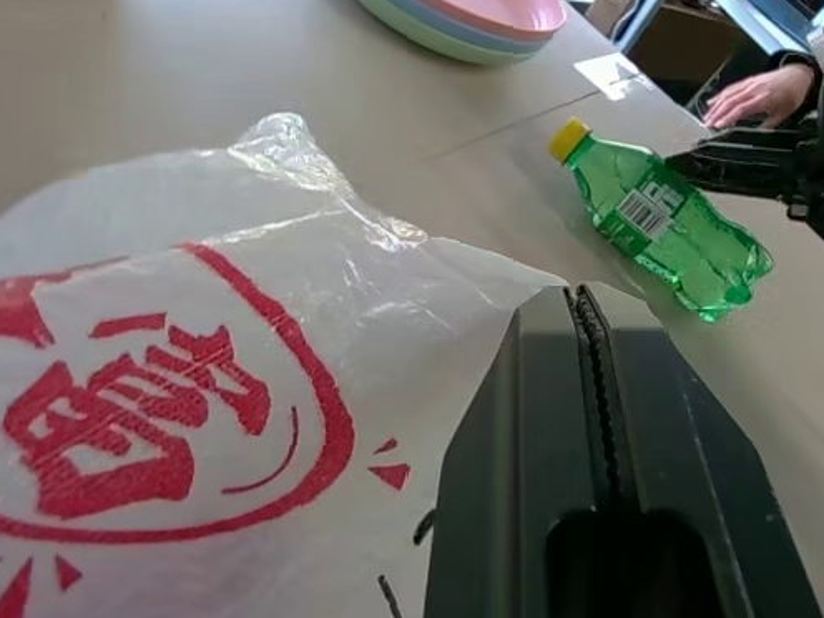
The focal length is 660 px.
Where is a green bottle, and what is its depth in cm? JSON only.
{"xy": [662, 218], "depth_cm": 39.8}
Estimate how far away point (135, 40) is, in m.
0.322
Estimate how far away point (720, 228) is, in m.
0.403
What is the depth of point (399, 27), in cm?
44.2
